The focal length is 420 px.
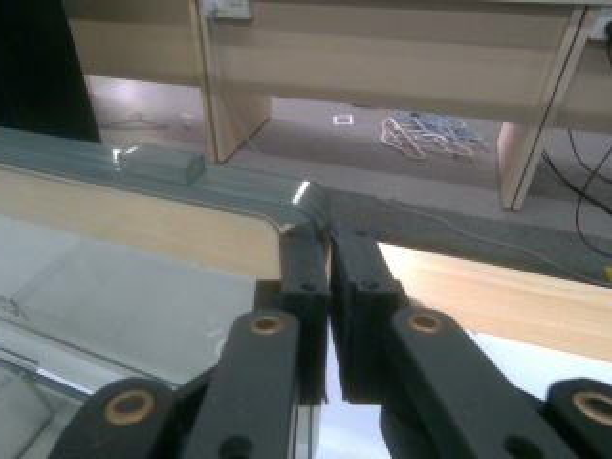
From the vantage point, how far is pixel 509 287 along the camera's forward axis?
338mm

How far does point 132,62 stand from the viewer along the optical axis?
166.8 cm

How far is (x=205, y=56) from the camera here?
1559 millimetres

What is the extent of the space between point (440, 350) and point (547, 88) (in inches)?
59.96

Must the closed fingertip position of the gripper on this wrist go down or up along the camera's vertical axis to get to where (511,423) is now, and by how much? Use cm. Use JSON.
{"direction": "down", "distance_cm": 1.6}

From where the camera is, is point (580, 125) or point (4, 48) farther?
point (580, 125)

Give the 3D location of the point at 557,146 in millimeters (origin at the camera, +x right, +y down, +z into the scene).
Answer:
(1159, -384, 1969)

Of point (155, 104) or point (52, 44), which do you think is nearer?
point (52, 44)

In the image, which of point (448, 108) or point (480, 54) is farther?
point (448, 108)

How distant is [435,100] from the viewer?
146.2 cm

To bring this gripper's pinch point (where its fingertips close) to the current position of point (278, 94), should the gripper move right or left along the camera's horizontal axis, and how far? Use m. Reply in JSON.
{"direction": "left", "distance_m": 0.113}

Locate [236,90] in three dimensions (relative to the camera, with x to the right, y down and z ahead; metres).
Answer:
(-0.280, -0.552, 1.645)

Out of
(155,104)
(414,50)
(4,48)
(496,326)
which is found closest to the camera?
(496,326)

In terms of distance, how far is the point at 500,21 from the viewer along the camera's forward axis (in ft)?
4.14

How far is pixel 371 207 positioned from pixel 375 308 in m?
1.55

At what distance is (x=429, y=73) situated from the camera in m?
1.41

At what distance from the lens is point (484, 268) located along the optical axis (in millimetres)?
357

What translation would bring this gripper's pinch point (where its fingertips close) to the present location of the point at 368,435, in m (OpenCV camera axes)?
(0.029, 0.102, 0.108)

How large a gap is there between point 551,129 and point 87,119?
150.5cm

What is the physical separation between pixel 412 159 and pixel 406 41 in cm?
64.6

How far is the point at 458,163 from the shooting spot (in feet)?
6.19

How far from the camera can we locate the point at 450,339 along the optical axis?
0.217 ft

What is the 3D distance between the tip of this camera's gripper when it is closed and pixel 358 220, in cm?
143.9

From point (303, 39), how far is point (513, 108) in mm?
746

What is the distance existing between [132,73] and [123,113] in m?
0.66

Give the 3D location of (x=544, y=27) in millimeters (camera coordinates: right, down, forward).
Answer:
(692, -589, 1239)

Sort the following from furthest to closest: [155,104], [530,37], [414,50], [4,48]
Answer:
[155,104] → [414,50] → [530,37] → [4,48]
